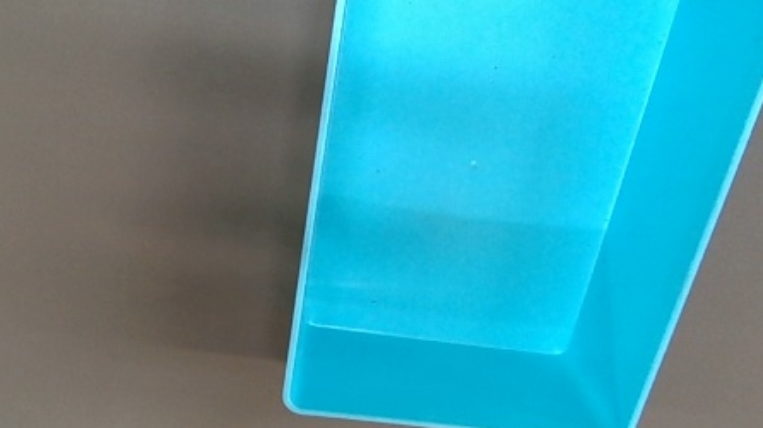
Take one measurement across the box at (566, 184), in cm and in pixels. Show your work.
Actual span ~ 26.1 cm
Edge pixels: (317, 150), (722, 206)
Span in the image = sqrt((722 - 317)**2 + (206 - 150)**2) = 409 px
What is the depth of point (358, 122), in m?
0.482
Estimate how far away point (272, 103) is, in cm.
47.7
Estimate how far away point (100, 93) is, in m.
0.478
